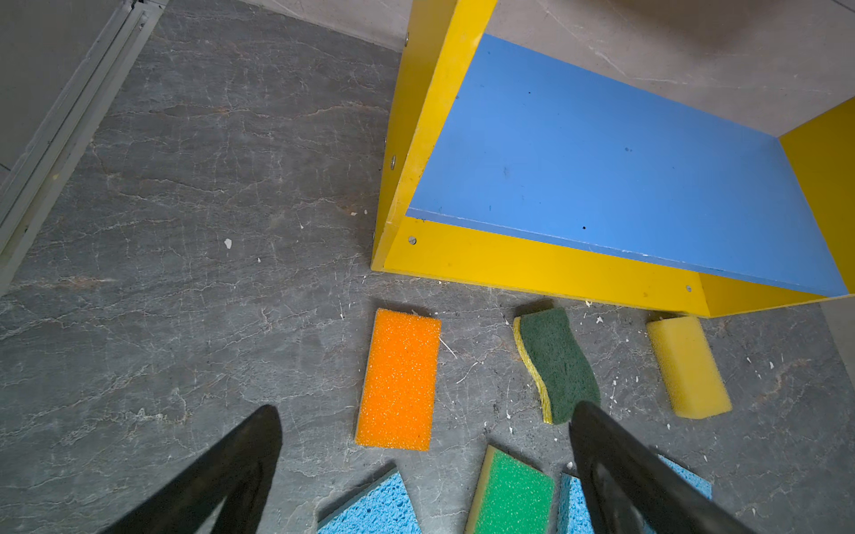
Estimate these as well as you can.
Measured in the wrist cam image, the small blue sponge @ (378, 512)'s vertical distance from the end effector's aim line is 0.212m down.
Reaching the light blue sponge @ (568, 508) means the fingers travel 0.140m right, 0.256m down and 0.096m forward.
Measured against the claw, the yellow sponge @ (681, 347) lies right.
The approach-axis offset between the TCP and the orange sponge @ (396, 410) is 0.126m.
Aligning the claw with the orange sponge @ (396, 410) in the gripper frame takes 0.028m left and 0.159m down.
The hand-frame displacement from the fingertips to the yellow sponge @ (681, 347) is 0.329m right, 0.186m down and 0.231m forward.
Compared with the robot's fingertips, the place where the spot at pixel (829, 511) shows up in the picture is lower.
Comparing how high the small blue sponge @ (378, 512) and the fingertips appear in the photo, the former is lower.
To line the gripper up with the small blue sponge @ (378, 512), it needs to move 0.041m left.
